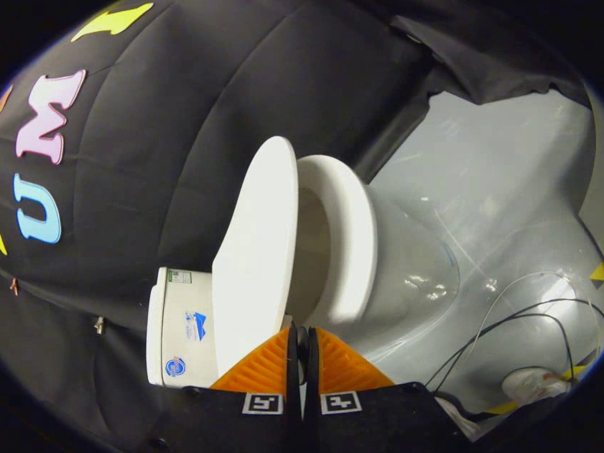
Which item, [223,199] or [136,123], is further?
[223,199]

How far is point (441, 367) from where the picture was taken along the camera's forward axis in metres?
0.38

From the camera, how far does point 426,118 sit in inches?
26.35

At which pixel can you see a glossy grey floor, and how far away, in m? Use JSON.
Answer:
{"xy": [483, 156], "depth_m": 0.475}

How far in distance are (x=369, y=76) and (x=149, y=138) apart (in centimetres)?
66.9

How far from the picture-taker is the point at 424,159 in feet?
2.10

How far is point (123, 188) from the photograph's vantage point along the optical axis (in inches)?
22.51

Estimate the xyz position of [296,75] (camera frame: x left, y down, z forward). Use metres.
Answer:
(0.016, -0.473, 0.512)

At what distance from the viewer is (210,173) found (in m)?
0.65

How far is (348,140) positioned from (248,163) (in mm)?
326

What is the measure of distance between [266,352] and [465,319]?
0.51m

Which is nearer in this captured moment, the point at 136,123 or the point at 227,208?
the point at 136,123

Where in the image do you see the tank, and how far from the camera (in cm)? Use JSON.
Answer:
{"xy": [182, 329], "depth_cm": 42.4}

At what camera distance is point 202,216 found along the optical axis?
28.91 inches

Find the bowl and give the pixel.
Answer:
[419,278]

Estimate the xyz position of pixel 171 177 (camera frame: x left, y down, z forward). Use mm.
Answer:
(387, -171, 611)

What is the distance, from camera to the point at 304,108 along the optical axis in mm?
592

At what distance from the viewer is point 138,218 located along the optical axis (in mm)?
657

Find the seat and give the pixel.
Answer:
[353,242]

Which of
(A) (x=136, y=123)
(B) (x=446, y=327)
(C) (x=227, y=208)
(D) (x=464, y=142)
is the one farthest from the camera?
(C) (x=227, y=208)

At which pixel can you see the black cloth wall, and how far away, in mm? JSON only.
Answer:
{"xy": [182, 135], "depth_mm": 542}

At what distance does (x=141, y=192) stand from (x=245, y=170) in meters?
0.34
